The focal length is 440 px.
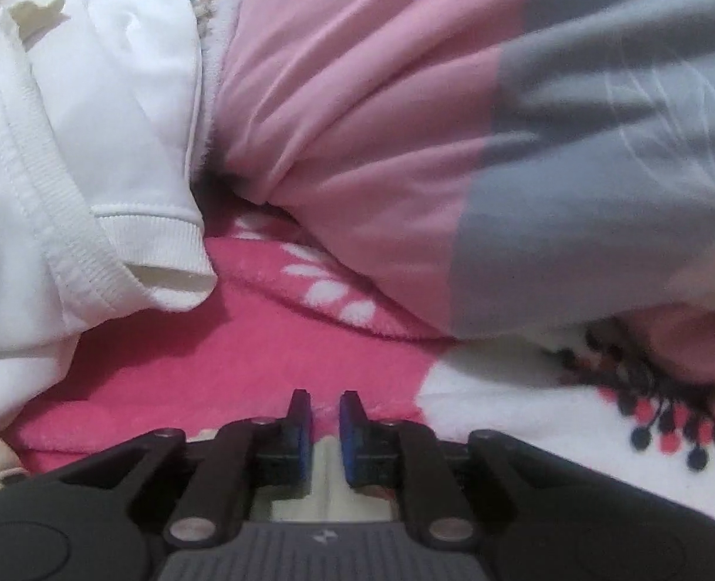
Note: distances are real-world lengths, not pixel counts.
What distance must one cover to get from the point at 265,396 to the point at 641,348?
0.546ft

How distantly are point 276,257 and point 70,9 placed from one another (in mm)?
176

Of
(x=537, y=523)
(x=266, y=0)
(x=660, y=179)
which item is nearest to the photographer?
(x=537, y=523)

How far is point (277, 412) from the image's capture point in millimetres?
152

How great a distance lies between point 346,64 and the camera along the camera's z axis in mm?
151

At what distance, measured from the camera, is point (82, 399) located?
0.146 metres

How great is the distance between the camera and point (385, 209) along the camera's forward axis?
0.560 feet

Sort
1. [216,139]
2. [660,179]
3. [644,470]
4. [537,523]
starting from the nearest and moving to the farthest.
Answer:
[537,523], [660,179], [644,470], [216,139]

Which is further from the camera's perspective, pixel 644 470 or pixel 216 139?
pixel 216 139

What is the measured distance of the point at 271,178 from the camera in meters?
0.201

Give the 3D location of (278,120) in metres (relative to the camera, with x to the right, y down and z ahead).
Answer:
(-0.033, -0.074, 0.178)

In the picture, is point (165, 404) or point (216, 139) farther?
point (216, 139)

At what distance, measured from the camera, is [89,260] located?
0.468 feet

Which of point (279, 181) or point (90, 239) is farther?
point (279, 181)

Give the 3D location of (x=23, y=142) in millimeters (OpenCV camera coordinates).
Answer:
(-131, -60, 129)

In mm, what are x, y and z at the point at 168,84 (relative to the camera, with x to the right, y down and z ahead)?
(-91, -102, 184)

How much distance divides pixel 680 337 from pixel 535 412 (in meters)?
0.074

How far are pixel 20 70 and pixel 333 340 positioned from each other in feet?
0.609

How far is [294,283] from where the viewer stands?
0.650 ft

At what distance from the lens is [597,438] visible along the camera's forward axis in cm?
14.7

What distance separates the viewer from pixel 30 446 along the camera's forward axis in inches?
4.98

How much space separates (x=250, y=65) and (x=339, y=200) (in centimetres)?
7.8

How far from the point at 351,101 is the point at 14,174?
0.449 ft
